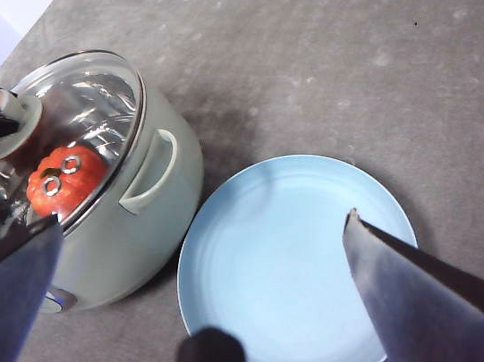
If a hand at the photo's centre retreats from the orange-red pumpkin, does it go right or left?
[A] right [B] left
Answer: [A] right
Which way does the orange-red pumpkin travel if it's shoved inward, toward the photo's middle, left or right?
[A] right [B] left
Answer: [A] right
